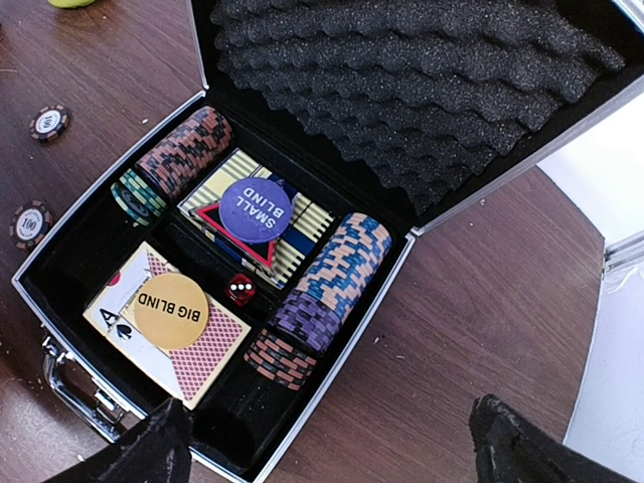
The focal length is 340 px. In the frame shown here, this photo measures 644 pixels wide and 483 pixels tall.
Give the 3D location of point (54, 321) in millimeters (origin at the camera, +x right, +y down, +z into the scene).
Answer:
(-167, 50, 158)

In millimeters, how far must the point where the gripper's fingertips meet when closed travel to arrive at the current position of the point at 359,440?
153

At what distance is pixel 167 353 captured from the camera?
0.180 metres

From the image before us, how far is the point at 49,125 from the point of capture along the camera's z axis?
22.6 cm

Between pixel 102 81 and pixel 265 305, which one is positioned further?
pixel 102 81

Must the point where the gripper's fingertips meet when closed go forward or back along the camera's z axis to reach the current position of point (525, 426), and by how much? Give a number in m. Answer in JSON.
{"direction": "back", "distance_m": 0.024}

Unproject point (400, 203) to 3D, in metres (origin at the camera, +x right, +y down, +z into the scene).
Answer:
(0.053, -0.025, 0.241)

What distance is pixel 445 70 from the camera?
131 mm

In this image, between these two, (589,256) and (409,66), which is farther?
(589,256)

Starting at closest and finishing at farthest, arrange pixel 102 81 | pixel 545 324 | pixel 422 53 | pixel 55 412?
1. pixel 422 53
2. pixel 55 412
3. pixel 102 81
4. pixel 545 324

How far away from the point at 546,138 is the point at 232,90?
0.715 ft

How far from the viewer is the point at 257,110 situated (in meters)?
0.241

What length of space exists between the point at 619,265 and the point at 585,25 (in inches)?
18.53

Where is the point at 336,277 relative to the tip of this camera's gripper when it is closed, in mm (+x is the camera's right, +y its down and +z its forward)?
(4, -31, 116)

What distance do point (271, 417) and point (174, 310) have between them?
8.8cm

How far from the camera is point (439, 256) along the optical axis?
289 mm

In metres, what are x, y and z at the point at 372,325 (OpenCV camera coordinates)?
(0.034, 0.065, 0.250)

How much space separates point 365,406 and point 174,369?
134mm

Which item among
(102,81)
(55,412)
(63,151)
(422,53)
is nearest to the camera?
(422,53)

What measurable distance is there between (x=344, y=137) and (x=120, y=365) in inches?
8.22

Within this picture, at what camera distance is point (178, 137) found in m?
0.214

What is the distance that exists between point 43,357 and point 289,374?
0.180m

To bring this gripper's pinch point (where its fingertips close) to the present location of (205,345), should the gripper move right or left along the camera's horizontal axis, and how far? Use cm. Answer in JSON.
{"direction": "left", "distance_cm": 7.5}

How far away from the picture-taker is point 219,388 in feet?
0.619

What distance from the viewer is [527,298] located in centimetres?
30.2

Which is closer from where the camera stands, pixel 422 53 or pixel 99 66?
pixel 422 53

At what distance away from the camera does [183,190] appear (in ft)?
0.731
